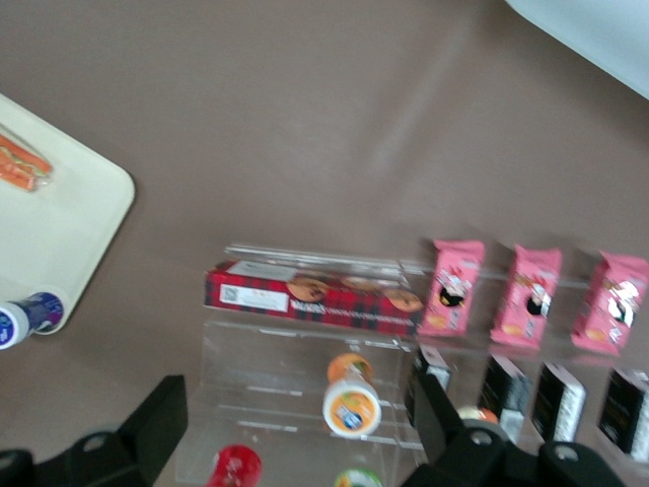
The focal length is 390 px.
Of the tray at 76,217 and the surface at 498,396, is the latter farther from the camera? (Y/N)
N.
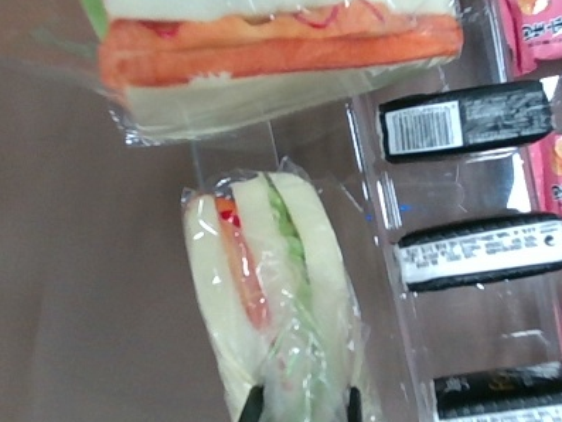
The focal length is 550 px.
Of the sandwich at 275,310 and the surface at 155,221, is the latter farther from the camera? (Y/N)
Y.
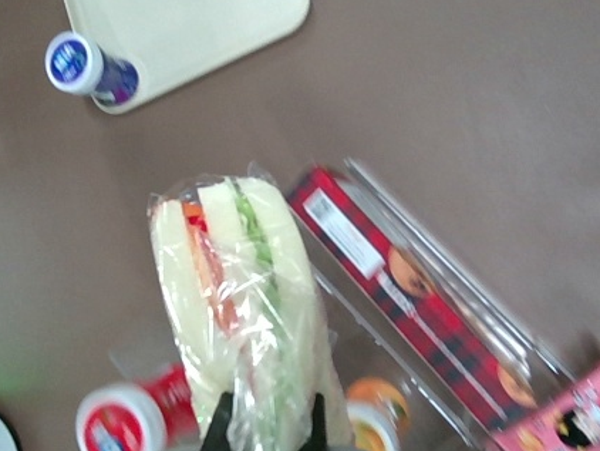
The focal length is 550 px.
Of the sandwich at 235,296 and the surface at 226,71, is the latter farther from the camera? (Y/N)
Y.
